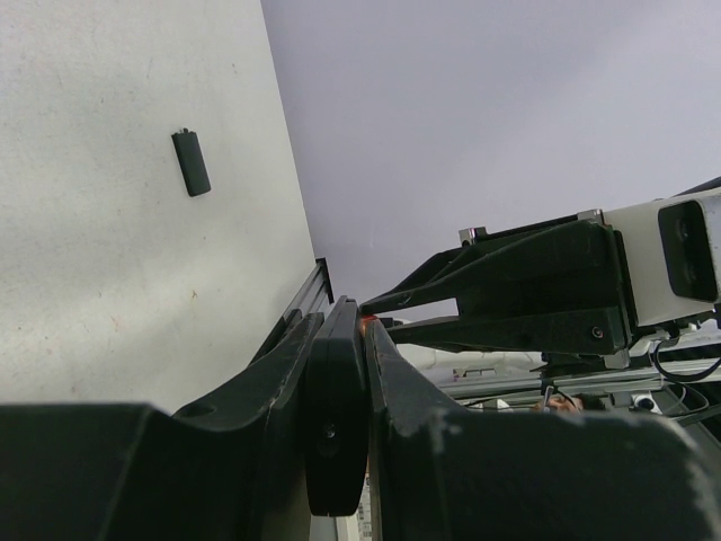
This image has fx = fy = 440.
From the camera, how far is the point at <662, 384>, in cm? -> 81
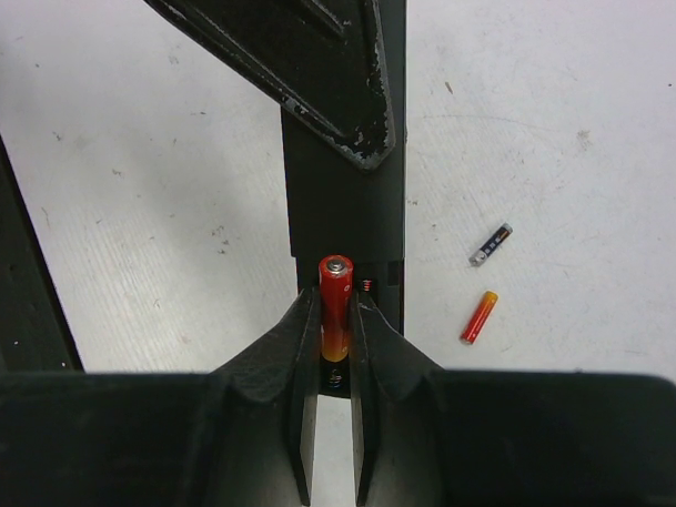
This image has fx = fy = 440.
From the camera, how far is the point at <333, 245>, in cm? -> 14
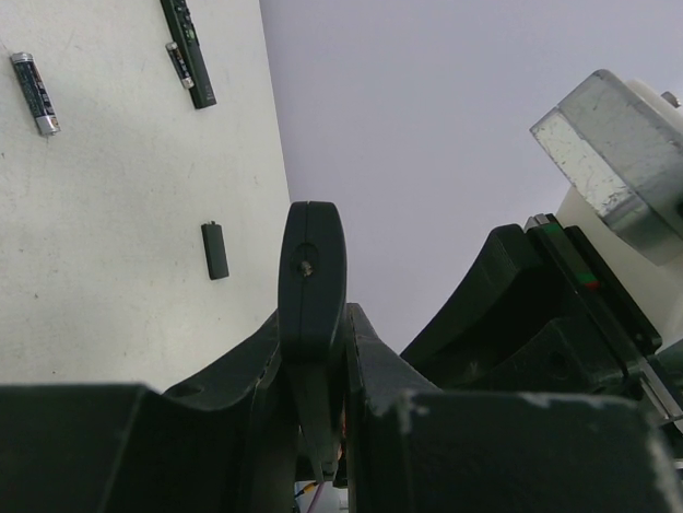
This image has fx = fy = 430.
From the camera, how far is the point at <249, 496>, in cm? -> 7
